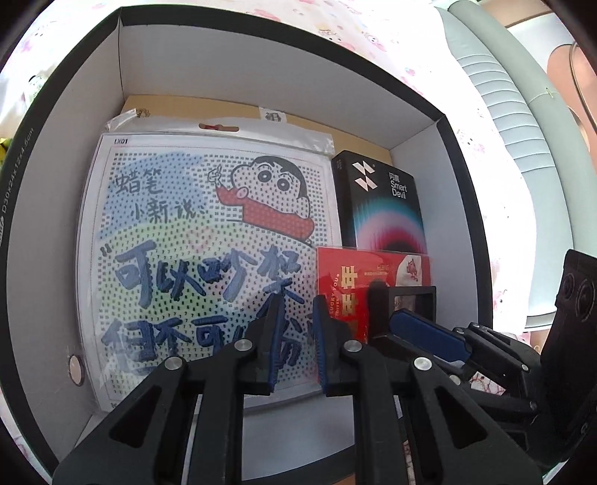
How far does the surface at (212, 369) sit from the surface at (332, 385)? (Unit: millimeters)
About 38 millimeters.
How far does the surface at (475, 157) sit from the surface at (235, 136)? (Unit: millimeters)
About 479 millimeters.
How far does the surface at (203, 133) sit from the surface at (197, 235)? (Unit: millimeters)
About 72 millimeters.
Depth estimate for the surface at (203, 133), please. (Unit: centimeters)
About 13.5 centimeters.
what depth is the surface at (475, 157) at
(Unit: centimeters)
About 34.9 centimeters.
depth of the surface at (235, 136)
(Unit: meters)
About 0.147 meters.
